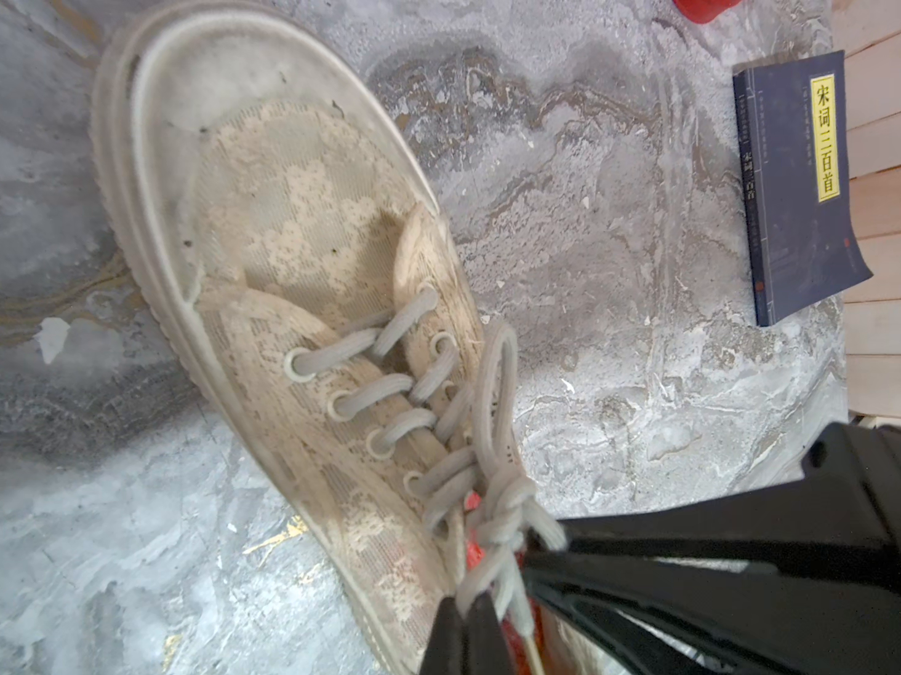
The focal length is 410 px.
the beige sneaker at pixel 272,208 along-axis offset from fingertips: 6.2 cm.
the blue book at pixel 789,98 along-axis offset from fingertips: 31.6 cm.
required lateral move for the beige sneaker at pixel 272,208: Left.
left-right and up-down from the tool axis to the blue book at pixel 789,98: 25.4 cm to the right, then 12.5 cm up.
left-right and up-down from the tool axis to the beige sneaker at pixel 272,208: 5.4 cm to the left, then 7.5 cm up.
